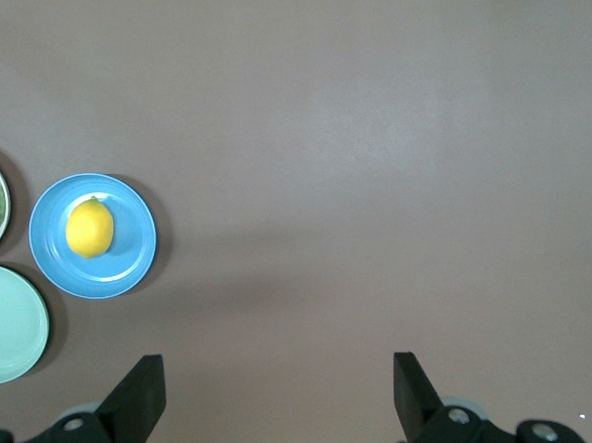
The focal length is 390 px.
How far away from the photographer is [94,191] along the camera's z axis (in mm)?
624

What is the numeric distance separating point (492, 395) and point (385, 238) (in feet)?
1.07

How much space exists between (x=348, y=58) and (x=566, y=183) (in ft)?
1.30

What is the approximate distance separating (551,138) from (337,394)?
21.17 inches

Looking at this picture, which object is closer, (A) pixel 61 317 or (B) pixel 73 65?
(B) pixel 73 65

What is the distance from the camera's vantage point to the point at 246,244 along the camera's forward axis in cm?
63.1

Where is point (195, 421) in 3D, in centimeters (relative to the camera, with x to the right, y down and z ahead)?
(-17.2, 34.1, 66.9)

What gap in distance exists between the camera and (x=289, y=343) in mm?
647

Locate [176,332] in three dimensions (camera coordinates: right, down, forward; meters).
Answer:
(-0.197, 0.185, 0.652)

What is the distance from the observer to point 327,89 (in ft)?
1.97

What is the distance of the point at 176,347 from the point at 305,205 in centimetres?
31.9

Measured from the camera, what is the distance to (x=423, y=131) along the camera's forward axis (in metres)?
0.60

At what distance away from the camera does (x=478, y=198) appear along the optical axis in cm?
60.9

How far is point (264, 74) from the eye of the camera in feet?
1.97

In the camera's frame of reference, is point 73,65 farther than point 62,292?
No

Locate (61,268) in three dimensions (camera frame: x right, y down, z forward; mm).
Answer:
(-377, 75, 633)

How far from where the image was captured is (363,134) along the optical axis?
1.984ft

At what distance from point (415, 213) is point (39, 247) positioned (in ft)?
1.96

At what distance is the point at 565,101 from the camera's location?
0.59 m

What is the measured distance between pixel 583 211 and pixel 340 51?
461mm
